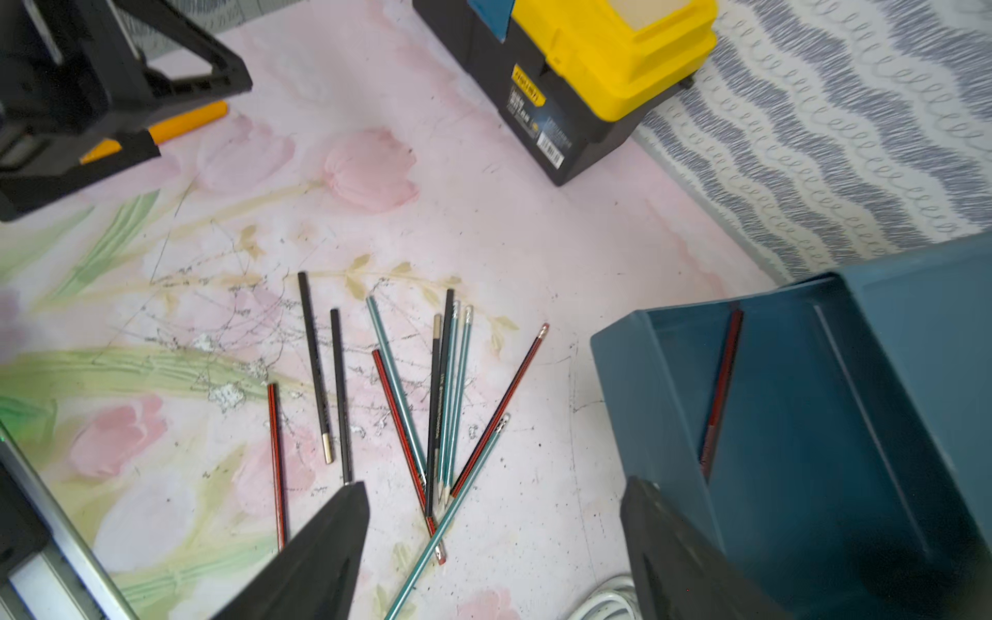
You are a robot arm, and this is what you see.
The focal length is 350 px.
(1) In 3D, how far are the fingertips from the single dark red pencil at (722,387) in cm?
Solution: Around 21.7 centimeters
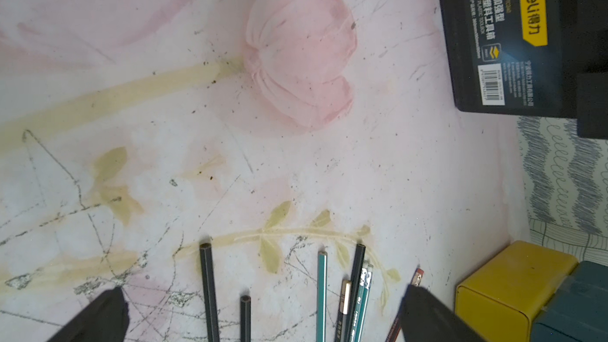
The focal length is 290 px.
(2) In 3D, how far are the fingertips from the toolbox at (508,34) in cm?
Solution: Around 31.3 centimeters
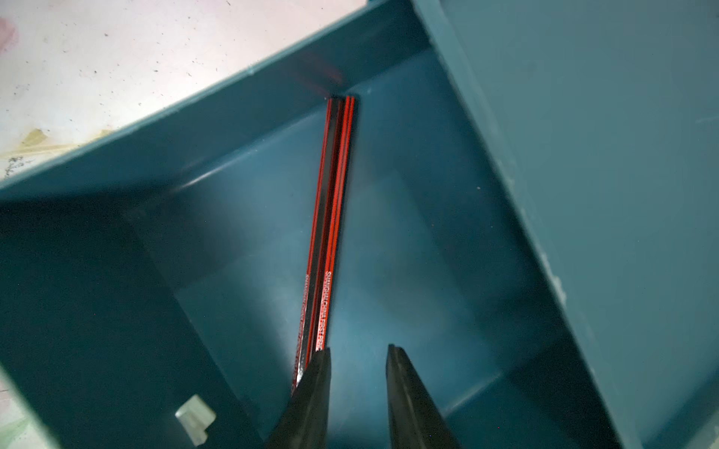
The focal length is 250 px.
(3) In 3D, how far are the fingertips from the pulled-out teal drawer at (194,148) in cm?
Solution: Around 10.2 centimeters
